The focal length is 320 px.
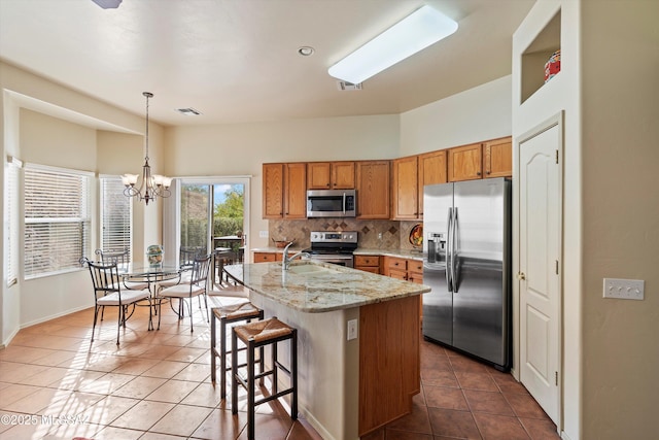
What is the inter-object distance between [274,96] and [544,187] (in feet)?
11.0

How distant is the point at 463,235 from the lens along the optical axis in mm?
3193

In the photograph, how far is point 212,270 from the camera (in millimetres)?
4855

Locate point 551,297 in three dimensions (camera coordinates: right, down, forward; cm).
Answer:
(154, 53, 222)

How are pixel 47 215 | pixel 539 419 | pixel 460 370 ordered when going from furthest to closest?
pixel 47 215 → pixel 460 370 → pixel 539 419

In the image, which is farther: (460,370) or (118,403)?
(460,370)

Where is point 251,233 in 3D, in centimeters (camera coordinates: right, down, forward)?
(-135, 23, 557)

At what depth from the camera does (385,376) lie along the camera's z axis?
2111 mm

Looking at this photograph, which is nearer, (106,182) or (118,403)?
(118,403)

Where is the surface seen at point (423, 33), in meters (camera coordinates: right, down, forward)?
(0.77, -1.52, 2.62)

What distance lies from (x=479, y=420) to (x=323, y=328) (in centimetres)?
130

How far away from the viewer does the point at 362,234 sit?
5.18 meters

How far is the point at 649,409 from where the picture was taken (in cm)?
181

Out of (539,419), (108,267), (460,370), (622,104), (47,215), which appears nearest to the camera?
(622,104)

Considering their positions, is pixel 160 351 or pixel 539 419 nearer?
pixel 539 419

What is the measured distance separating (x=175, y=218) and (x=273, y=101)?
9.04 feet

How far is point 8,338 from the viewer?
11.6 ft

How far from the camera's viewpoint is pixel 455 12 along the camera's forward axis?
2514mm

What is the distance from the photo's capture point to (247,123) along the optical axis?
5.56m

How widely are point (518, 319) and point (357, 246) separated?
270 cm

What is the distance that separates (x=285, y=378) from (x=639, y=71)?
10.0ft

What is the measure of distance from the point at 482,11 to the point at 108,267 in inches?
172

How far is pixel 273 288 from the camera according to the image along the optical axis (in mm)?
2215
